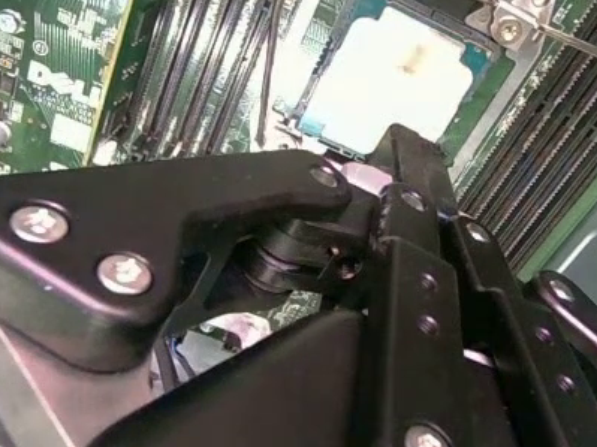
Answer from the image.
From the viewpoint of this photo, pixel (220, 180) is 96 mm away.
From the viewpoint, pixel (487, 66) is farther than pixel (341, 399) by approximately 112 mm.
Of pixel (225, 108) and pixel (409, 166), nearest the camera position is pixel (409, 166).
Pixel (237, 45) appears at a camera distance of 195 mm.
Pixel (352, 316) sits 86 mm from the camera.
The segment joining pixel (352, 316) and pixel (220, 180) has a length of 30 mm.
